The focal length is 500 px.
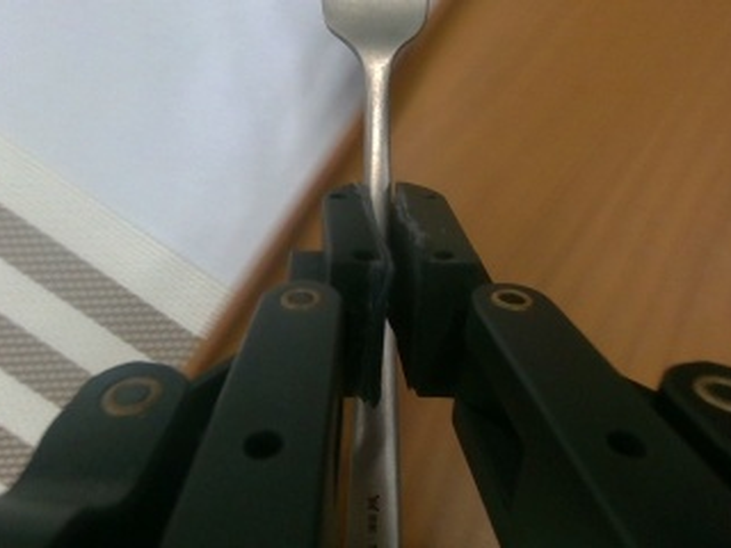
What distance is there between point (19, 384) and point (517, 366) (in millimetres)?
120

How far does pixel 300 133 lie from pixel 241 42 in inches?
1.17

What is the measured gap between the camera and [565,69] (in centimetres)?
13.9

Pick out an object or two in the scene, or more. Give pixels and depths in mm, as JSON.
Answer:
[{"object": "tray", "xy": [661, 183], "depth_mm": 140}, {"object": "fork", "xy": [375, 138], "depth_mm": 108}]

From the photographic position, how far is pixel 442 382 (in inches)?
3.41

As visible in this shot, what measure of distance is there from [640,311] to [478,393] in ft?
0.271

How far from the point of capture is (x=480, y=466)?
7.7 cm

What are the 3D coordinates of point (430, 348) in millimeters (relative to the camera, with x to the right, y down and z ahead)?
(11, 13, 84)

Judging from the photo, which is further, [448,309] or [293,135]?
[293,135]

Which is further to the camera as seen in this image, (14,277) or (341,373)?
(14,277)

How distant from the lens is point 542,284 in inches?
5.32

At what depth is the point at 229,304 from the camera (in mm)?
116

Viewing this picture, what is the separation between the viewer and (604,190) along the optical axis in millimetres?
138

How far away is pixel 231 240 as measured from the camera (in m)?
0.129

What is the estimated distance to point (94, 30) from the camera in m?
0.127

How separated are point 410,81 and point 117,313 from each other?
3.85 inches

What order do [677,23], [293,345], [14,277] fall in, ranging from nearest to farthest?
[293,345] → [14,277] → [677,23]

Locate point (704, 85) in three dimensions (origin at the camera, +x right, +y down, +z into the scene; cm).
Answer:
(9.5, -5.3, 14.3)
